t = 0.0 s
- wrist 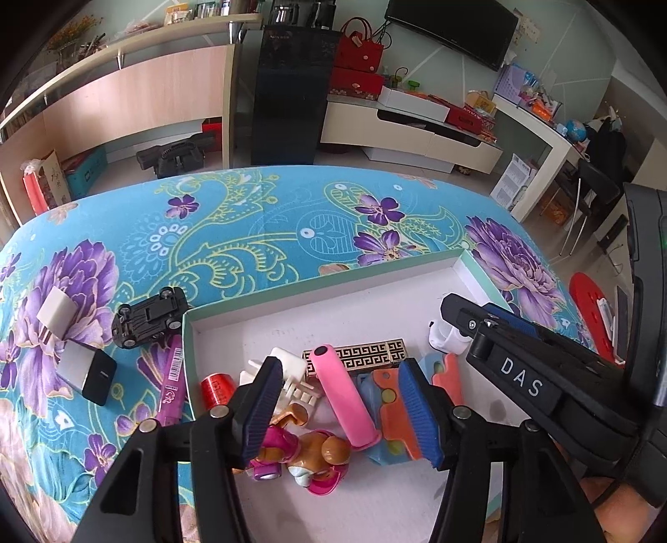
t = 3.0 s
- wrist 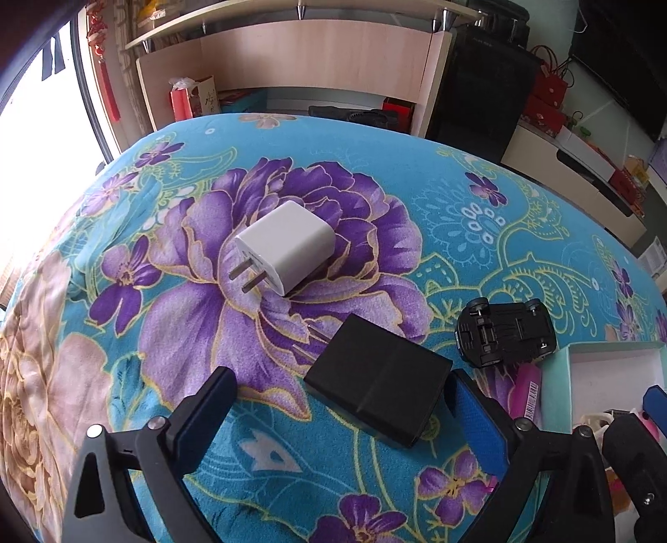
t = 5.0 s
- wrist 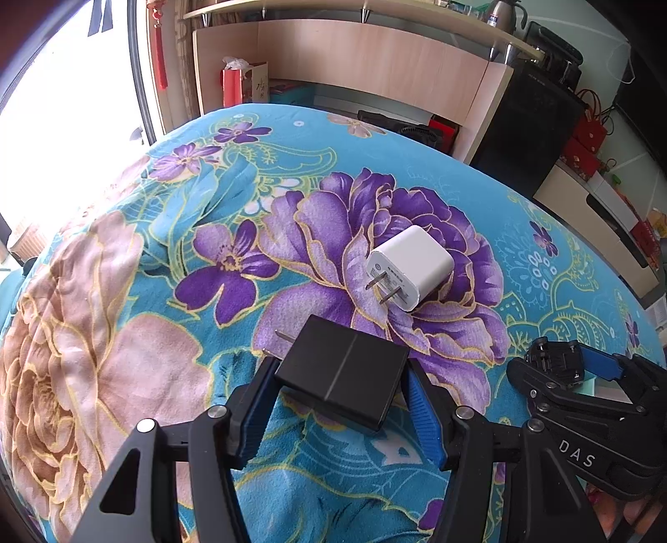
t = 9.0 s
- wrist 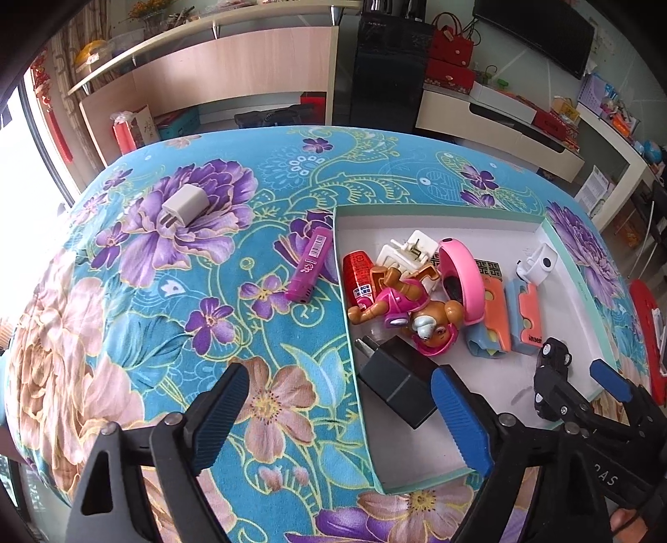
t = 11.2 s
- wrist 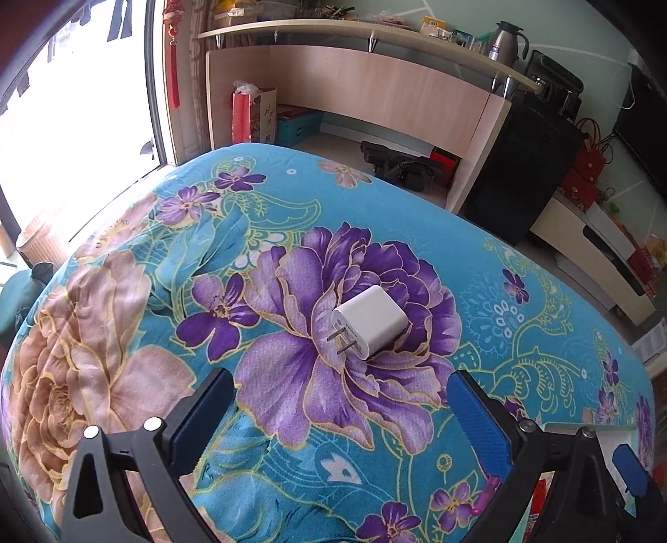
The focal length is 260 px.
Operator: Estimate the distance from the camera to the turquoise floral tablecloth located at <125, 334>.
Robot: 153 millimetres
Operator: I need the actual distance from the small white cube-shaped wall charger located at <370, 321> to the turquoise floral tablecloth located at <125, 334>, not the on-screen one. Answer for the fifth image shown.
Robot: 198 millimetres
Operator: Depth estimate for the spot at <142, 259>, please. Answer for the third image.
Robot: 136 millimetres
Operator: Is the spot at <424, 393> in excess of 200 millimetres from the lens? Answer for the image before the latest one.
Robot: no
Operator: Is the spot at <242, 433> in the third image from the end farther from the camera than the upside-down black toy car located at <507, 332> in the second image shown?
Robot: no
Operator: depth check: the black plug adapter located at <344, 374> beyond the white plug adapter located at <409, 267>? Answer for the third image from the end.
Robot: no
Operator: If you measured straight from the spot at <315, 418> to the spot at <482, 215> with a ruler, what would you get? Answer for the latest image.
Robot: 1237 millimetres
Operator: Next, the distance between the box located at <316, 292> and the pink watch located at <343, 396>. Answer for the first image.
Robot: 108 millimetres
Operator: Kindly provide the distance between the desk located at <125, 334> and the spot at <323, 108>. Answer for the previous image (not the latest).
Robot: 1415 millimetres
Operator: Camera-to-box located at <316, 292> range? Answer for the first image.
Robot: 216 millimetres
